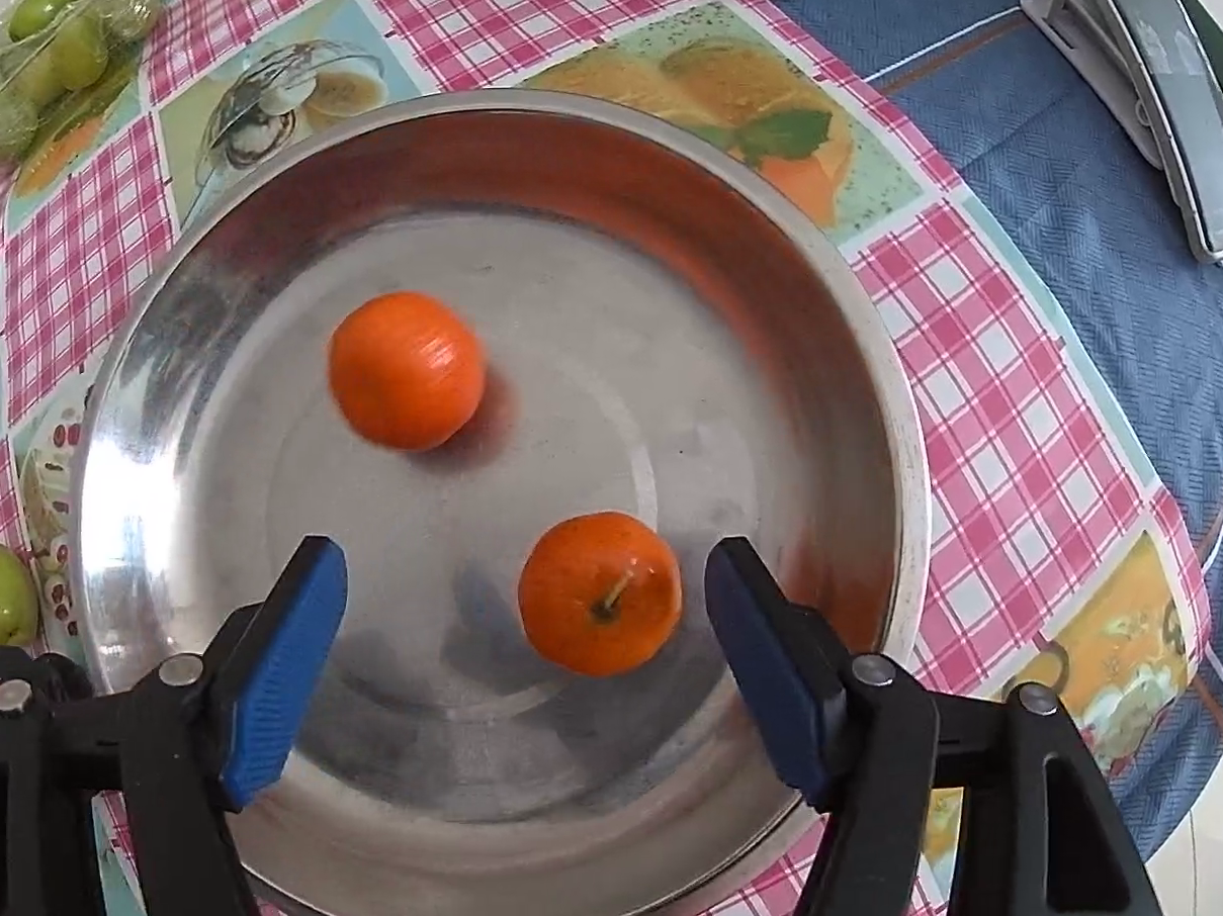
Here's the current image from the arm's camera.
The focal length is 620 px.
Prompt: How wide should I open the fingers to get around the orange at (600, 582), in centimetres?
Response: 3.5 centimetres.

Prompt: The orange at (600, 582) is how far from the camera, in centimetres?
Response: 12.2 centimetres.

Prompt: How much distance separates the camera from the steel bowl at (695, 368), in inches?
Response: 6.3 inches.

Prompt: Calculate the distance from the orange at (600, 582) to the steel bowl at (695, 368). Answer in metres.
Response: 0.066 metres.

